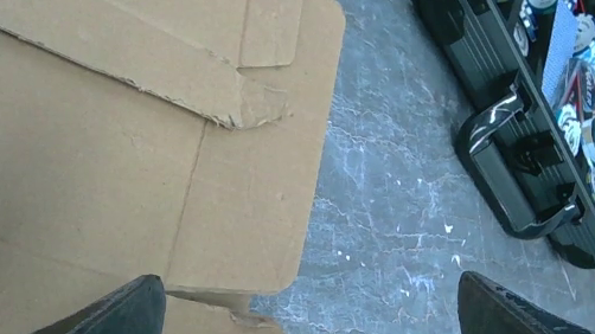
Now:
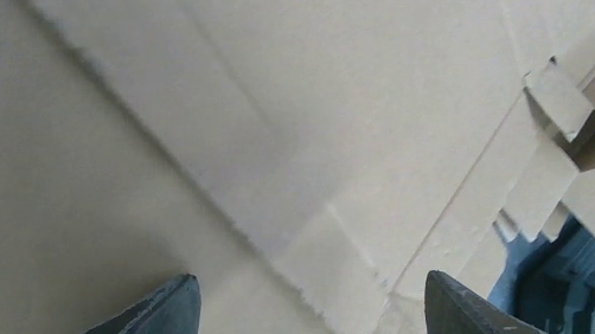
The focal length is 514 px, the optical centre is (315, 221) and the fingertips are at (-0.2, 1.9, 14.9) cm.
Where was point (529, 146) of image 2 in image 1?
out of view
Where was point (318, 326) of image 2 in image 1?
[175, 112]
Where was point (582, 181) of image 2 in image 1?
out of view
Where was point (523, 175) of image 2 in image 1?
out of view
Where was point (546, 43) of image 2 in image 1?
out of view
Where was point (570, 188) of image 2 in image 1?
out of view
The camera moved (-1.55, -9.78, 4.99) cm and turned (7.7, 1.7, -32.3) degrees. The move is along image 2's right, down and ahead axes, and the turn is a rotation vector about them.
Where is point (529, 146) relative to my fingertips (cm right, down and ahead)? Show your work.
Match in image 1: out of view, so can't triangulate
Depth by eye: about 26.7 cm
Right of the camera = (x - centre x) * depth / focal length = (529 - 315) * 26.7 / 514 = 11.1 cm
Down from the camera = (y - centre y) * depth / focal length = (146 - 221) * 26.7 / 514 = -3.9 cm
Offset = (right, down, depth) - fingertips = (11.1, -3.9, 26.7) - (-0.2, 1.9, 14.9) = (11.3, -5.8, 11.8) cm
If I closed now, would that point be between the fingertips? no
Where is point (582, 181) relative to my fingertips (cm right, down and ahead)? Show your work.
Match in image 1: out of view, so can't triangulate
Depth by eye: about 29.8 cm
Right of the camera = (x - centre x) * depth / focal length = (582 - 315) * 29.8 / 514 = 15.5 cm
Down from the camera = (y - centre y) * depth / focal length = (181 - 221) * 29.8 / 514 = -2.3 cm
Offset = (right, down, depth) - fingertips = (15.5, -2.3, 29.8) - (-0.2, 1.9, 14.9) = (15.7, -4.2, 14.9) cm
If I closed now, would that point be between the fingertips? no
